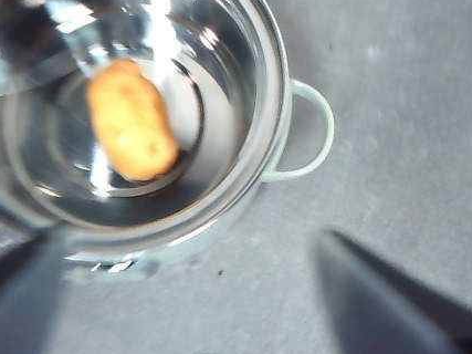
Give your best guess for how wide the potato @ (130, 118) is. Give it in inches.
2.1 inches
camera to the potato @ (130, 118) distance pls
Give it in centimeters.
34.8 centimeters
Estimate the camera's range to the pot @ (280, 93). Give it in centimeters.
32.6 centimeters
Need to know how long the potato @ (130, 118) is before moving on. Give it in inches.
3.6 inches
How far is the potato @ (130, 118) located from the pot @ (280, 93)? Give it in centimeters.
10.4 centimeters
